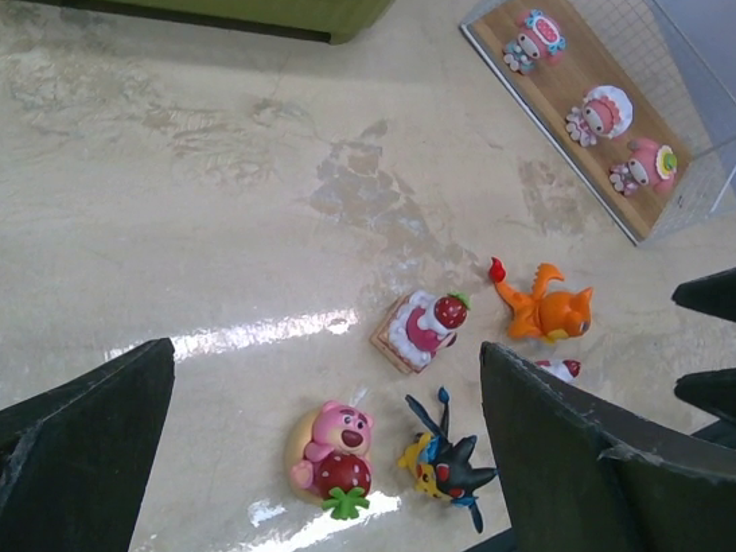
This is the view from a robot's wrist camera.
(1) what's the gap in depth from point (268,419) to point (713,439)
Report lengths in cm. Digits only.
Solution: 20.1
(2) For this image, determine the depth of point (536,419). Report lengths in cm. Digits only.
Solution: 10.3
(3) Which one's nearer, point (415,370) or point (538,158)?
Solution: point (415,370)
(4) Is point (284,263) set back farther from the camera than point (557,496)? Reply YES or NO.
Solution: YES
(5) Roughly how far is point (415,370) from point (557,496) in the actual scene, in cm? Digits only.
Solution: 28.7
